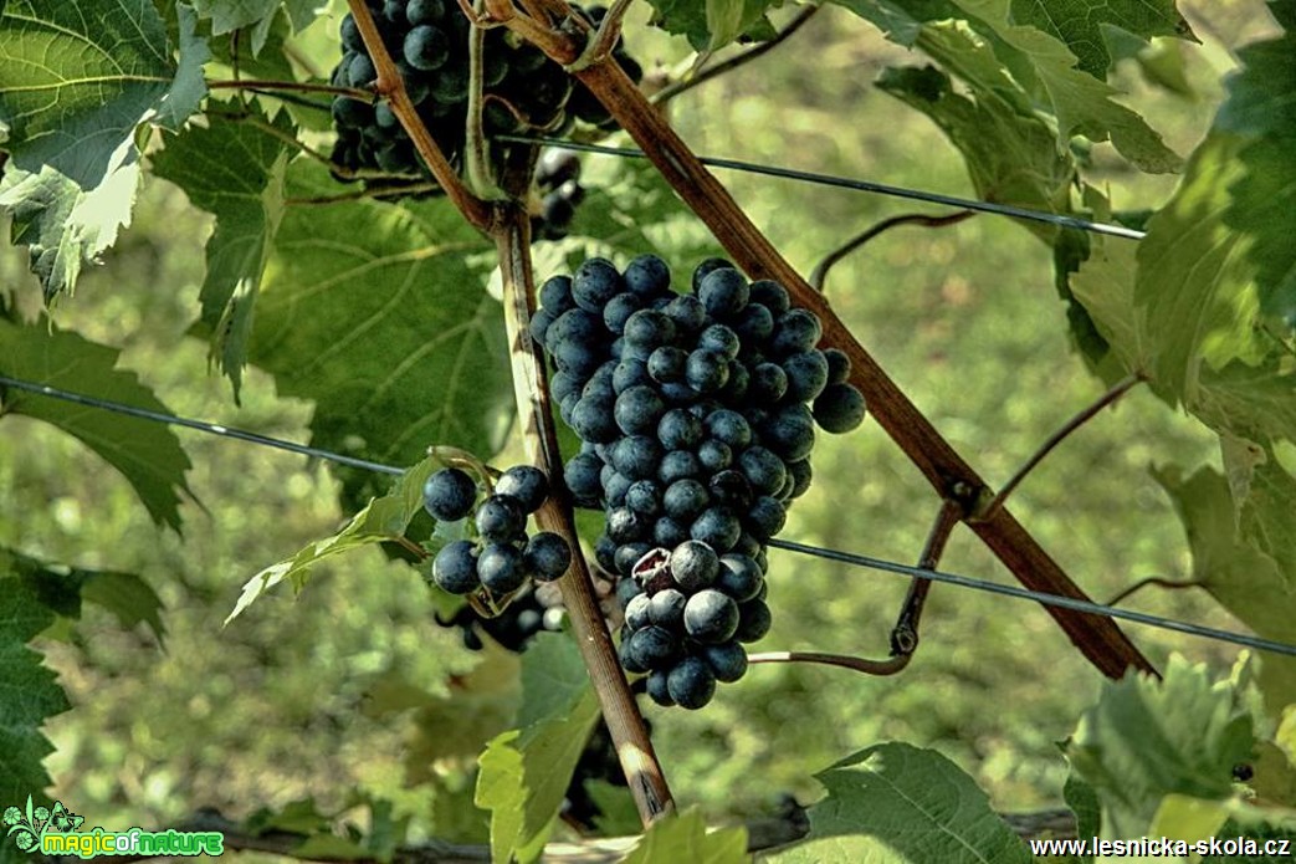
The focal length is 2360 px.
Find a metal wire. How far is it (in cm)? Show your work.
Location: (853, 182)
Edges: (501, 136), (1143, 234)
Size in the image = √((1143 - 501)² + (234 - 136)²) = 649 px
Actual size ≈ 25.2 cm
Depth = focal length · actual size / size in the image = 2360 · 25.2 / 649 = 91.6 cm
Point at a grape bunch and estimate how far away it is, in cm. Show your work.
Location: (687, 446)
Edges: (660, 260), (702, 704)
Size in the image = √((702 - 660)² + (704 - 260)²) = 446 px
Actual size ≈ 15.0 cm
Depth = focal length · actual size / size in the image = 2360 · 15.0 / 446 = 79.4 cm
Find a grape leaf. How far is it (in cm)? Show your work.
Location: (384, 327)
Edges: (291, 167), (480, 454)
Size in the image = √((480 - 291)² + (454 - 167)²) = 344 px
Actual size ≈ 15.5 cm
Depth = focal length · actual size / size in the image = 2360 · 15.5 / 344 = 106.3 cm
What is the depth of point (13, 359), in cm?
109.3
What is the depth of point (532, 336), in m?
0.858
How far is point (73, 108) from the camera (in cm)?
90.1
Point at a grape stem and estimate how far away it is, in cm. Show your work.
Location: (562, 520)
Edges: (500, 204), (644, 822)
Size in the image = √((644 - 500)² + (822 - 204)²) = 635 px
Actual size ≈ 21.9 cm
Depth = focal length · actual size / size in the image = 2360 · 21.9 / 635 = 81.4 cm
